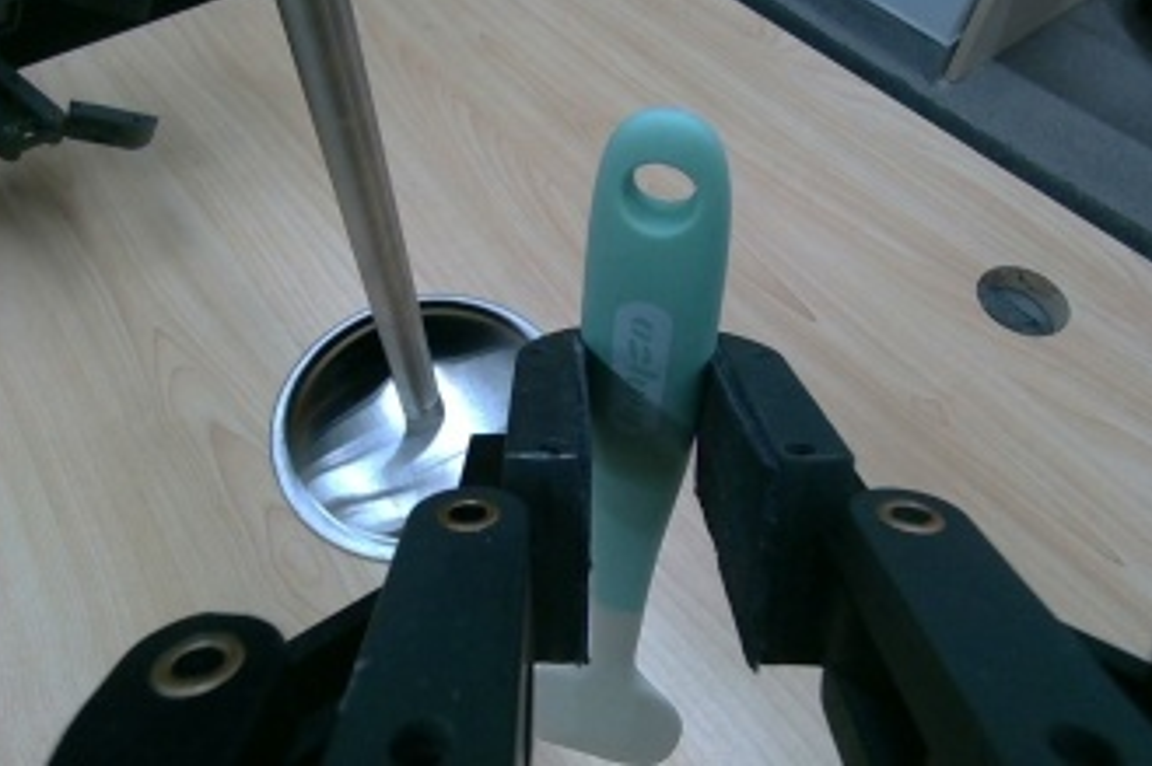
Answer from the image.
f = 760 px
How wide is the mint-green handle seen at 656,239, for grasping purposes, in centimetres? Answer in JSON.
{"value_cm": 1.5}

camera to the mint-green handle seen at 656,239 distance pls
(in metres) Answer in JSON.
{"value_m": 0.089}

